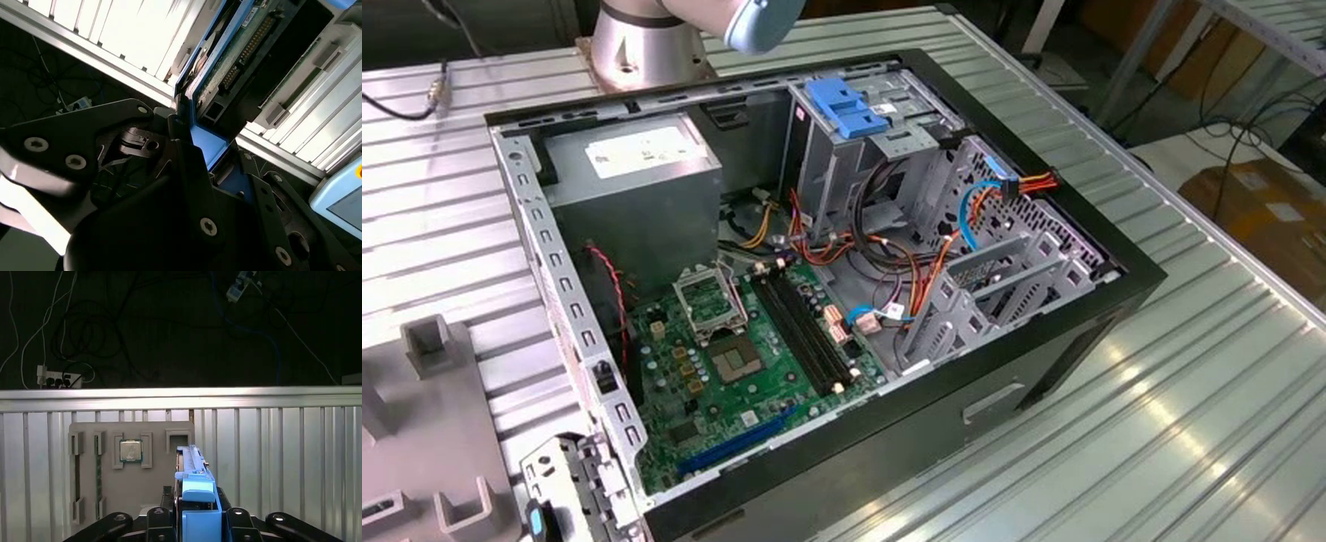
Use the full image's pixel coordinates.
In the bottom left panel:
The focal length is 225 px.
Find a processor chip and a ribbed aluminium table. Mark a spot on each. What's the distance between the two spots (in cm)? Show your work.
Processor chip: at (130, 450), depth: about 36.1 cm
Ribbed aluminium table: at (283, 440), depth: about 39.7 cm
Offset in the image plane: about 26.4 cm
Depth offset = 39.7 - 36.1 = 3.6 cm
Total distance = sqrt(offset in the image plane^2 + depth offset^2) = sqrt(26.4^2 + 3.6^2) = 26.6 cm
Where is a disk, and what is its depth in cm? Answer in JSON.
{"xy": [196, 491], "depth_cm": 12.0}
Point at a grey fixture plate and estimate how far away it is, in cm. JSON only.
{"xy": [152, 485], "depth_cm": 37.4}
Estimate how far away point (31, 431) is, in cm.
37.0
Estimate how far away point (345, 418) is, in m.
0.404
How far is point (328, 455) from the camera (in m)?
0.402
